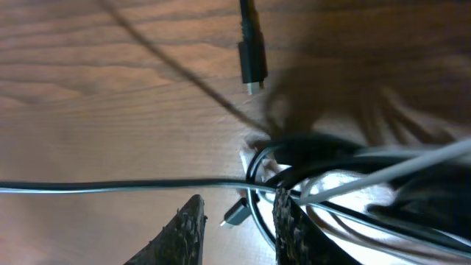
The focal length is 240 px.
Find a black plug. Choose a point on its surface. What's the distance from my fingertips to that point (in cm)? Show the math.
Where the fingertips would meet: pixel (232, 219), depth: about 9.5 cm
Black plug: pixel (251, 46), depth: about 12.3 cm
Ahead = object depth - fingertip depth = 12.3 - 9.5 = 2.8 cm
Right of the fingertips: about 1.0 cm
Down from the fingertips: about -7.9 cm
Total distance = sqrt(ahead^2 + right^2 + down^2) = sqrt(2.8^2 + 1.0^2 + (-7.9)^2) = 8.4 cm
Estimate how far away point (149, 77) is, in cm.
15.8
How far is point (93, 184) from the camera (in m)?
0.214
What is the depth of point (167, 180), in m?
0.175
